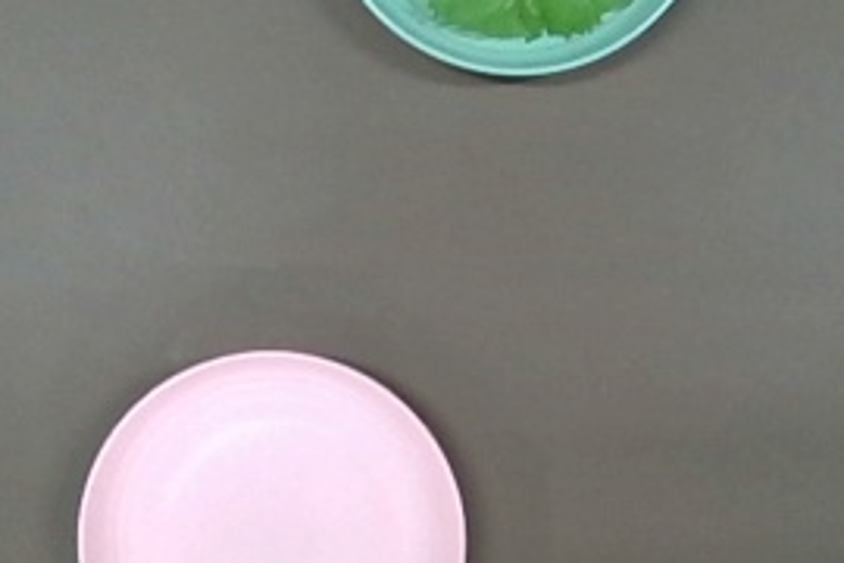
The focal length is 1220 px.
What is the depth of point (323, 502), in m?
0.64
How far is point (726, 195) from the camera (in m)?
0.63
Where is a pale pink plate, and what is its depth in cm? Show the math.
Position in the image: (270, 505)
Edges: (79, 541), (464, 541)
Size in the image = 464 - 79 = 385 px
Actual size ≈ 19.8 cm
Depth = focal length × actual size / size in the image = 1220 × 19.8 / 385 = 62.7 cm
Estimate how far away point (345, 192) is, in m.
0.63
